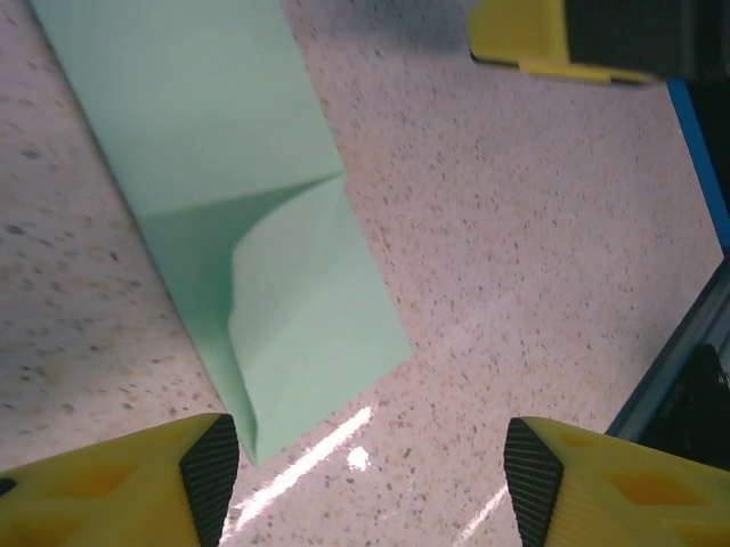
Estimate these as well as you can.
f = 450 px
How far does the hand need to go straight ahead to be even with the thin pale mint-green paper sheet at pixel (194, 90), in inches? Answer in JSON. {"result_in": 5.0}
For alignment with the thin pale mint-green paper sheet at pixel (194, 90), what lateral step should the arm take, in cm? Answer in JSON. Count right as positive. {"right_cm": -7.4}
